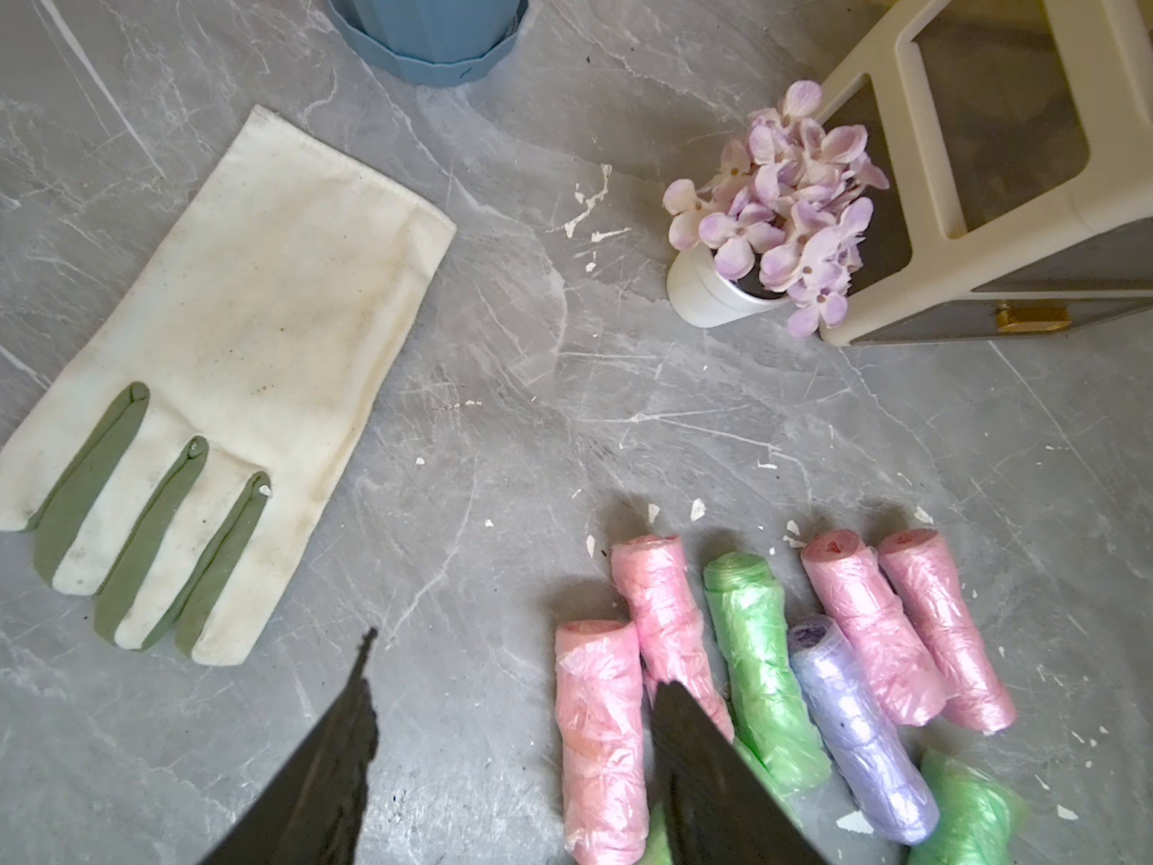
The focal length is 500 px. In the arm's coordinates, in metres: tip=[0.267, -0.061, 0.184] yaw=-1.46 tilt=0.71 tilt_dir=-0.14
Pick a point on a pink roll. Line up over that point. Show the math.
Pink roll: at (649, 562)
Going straight down, the gripper lands at: (438, 604)
Offset right in the picture ≈ 0.104 m
Offset up in the picture ≈ 0.021 m
Picture right, in the arm's axes = (cos(yaw), sin(yaw)) = (cos(-1.46), sin(-1.46)) = (0.111, -0.994)
Picture up, in the arm's axes = (-sin(yaw), cos(yaw)) = (0.994, 0.111)
Move = offset right × picture right + offset up × picture up = 0.104 × (0.111, -0.994) + 0.021 × (0.994, 0.111) = (0.032, -0.101) m
Goal = tip + move = (0.267, -0.061) + (0.032, -0.101) = (0.299, -0.162) m
Length of the move = √(0.032² + (-0.101)²) = 0.106 m
Already lined up (within 0.02 m)? 0.106 ≥ 0.02, so no
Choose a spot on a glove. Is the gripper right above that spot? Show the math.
Glove: at (168, 469)
Going straight down, the gripper lands at: (438, 604)
Offset right in the picture ≈ -0.131 m
Offset up in the picture ≈ 0.063 m
Picture right, in the arm's axes = (cos(yaw), sin(yaw)) = (cos(-1.46), sin(-1.46)) = (0.111, -0.994)
Picture up, in the arm's axes = (-sin(yaw), cos(yaw)) = (0.994, 0.111)
Move = offset right × picture right + offset up × picture up = -0.131 × (0.111, -0.994) + 0.063 × (0.994, 0.111) = (0.048, 0.137) m
Goal = tip + move = (0.267, -0.061) + (0.048, 0.137) = (0.315, 0.076) m
Length of the move = √(0.048² + 0.137²) = 0.145 m
Lined up (within 0.02 m)? 0.145 ≥ 0.02, so no
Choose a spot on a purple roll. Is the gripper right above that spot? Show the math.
Purple roll: at (887, 785)
Going straight down, the gripper lands at: (438, 604)
Offset right in the picture ≈ 0.237 m
Offset up in the picture ≈ -0.089 m
Picture right, in the arm's axes = (cos(yaw), sin(yaw)) = (cos(-1.46), sin(-1.46)) = (0.111, -0.994)
Picture up, in the arm's axes = (-sin(yaw), cos(yaw)) = (0.994, 0.111)
Move = offset right × picture right + offset up × picture up = 0.237 × (0.111, -0.994) + (-0.089) × (0.994, 0.111) = (-0.062, -0.245) m
Goal = tip + move = (0.267, -0.061) + (-0.062, -0.245) = (0.205, -0.306) m
Length of the move = √((-0.062)² + (-0.245)²) = 0.253 m
Lined up (within 0.02 m)? 0.253 ≥ 0.02, so no
